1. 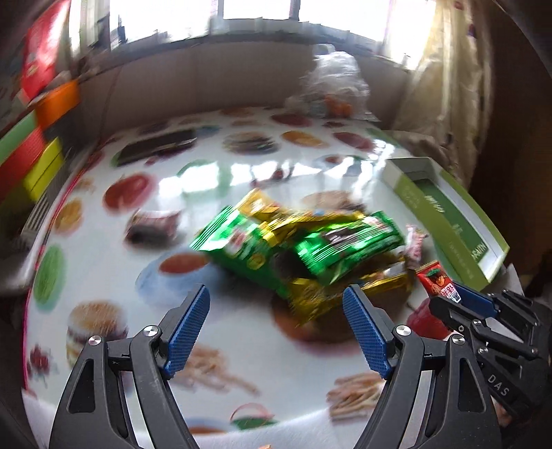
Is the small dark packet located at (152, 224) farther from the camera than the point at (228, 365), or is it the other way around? The small dark packet located at (152, 224) is further.
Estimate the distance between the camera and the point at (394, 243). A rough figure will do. I'd estimate 186 mm.
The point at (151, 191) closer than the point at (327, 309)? no
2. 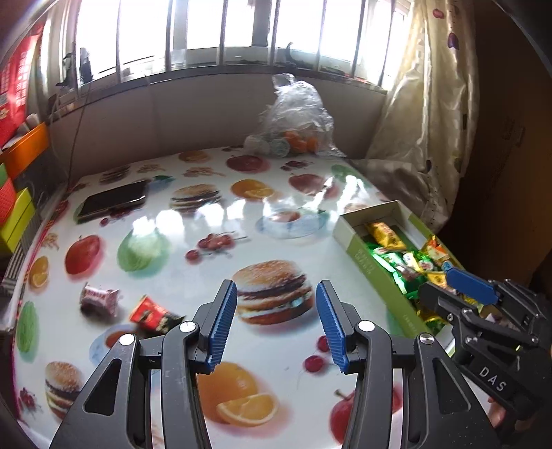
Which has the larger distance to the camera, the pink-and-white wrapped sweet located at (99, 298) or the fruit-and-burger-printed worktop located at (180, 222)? The fruit-and-burger-printed worktop is the farther one.
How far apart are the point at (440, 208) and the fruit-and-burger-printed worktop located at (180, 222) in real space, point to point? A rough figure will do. Estimated: 725 mm.
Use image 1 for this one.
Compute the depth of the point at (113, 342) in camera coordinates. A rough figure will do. Looks like 61 mm.
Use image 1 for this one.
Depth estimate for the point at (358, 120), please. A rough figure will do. 498 mm, roughly.
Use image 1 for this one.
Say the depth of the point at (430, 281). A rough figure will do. Depth: 136 mm.
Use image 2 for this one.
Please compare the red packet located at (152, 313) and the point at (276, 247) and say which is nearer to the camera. The nearer one is the red packet located at (152, 313).
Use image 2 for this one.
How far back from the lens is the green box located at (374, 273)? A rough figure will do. 239 mm, roughly.
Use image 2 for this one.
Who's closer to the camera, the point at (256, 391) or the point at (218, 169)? The point at (256, 391).
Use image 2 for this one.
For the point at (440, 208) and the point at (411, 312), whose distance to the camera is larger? The point at (440, 208) is more distant.
